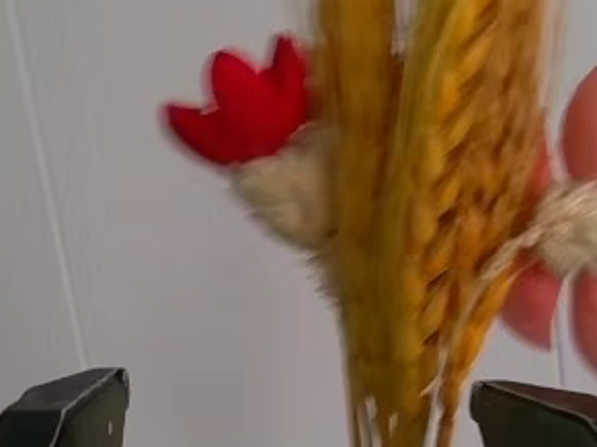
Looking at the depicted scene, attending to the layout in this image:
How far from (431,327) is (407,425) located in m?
0.015

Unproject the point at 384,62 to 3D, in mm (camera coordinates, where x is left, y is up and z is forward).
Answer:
(-13, 25, 134)

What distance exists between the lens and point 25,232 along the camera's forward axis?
668 mm

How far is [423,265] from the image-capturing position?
0.387 feet

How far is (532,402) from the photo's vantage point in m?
0.093

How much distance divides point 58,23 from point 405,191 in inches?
22.29

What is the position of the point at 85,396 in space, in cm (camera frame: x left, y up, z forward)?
(2.2, -1.8, 8.0)

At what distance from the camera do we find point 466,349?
0.122 m

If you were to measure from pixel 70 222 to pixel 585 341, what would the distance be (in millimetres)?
587

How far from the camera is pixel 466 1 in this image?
0.421 feet

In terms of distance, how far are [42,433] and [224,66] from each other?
0.072 metres

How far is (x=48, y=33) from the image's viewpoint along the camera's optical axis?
632 mm

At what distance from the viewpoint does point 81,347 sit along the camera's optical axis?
681 mm

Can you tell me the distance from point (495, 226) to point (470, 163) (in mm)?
10

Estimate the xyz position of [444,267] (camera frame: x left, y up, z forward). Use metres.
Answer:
(-0.021, -0.007, 0.119)

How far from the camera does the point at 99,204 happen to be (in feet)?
2.161

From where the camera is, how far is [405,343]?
11.9 centimetres
